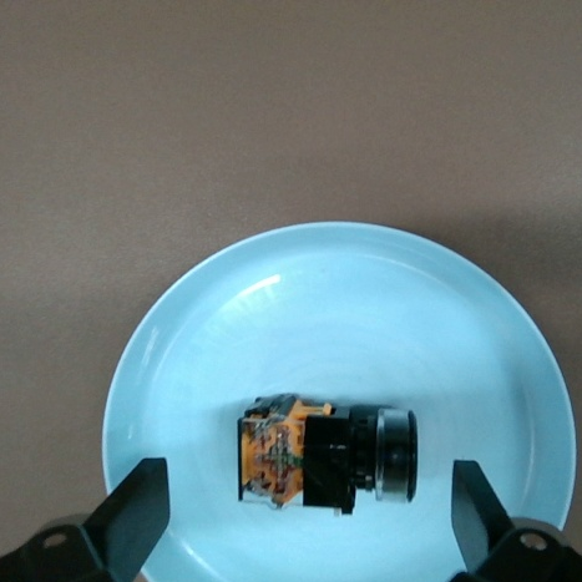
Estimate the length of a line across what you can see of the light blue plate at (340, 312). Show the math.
Physical span ≈ 18.1 cm
Edge pixels: (106, 410), (570, 410)
Apparent span = 570 - 106 = 464 px
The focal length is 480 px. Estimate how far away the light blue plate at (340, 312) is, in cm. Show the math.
Distance = focal length · physical span / apparent span = 480 · 18.1 / 464 = 18.7 cm
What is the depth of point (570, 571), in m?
0.100
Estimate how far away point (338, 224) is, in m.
0.181
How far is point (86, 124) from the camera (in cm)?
19.8
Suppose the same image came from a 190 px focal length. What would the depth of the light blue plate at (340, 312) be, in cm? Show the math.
Distance = focal length · physical span / apparent span = 190 · 18.1 / 464 = 7.4 cm
